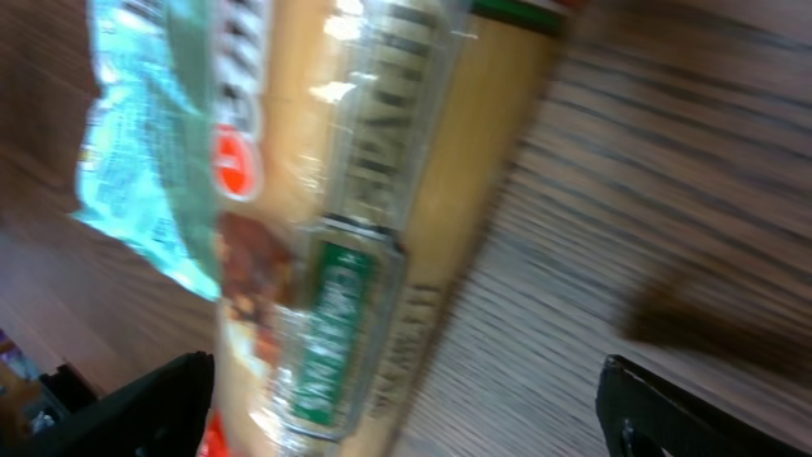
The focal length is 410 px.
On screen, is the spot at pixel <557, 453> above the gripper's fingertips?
No.
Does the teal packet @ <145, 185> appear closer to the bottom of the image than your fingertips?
No.
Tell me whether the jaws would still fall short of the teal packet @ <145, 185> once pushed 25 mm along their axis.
yes
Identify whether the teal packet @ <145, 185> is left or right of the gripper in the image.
I'm going with left.
